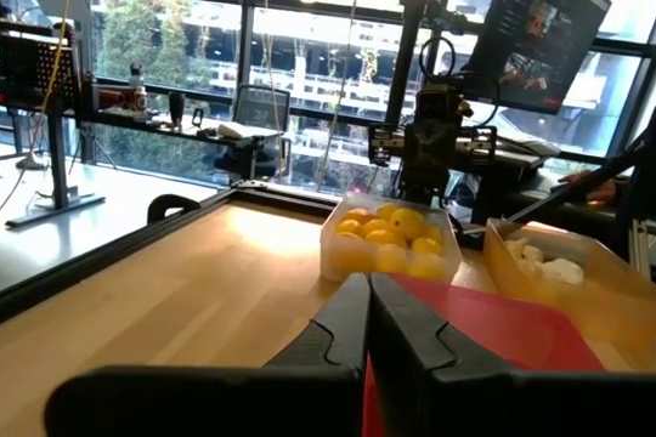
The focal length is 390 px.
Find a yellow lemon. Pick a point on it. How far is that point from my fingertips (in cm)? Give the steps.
Where the fingertips would meet: pixel (368, 291), depth: about 11.0 cm
Yellow lemon: pixel (407, 220), depth: about 61.9 cm
Forward = object depth - fingertip depth = 61.9 - 11.0 = 50.9 cm
Right of the fingertips: about 10.9 cm
Down from the fingertips: about -2.3 cm
Total distance = sqrt(forward^2 + right^2 + down^2) = sqrt(50.9^2 + 10.9^2 + (-2.3)^2) = 52.1 cm
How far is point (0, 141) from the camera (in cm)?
370.5
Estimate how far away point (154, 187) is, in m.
3.649
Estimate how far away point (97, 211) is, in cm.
295.6
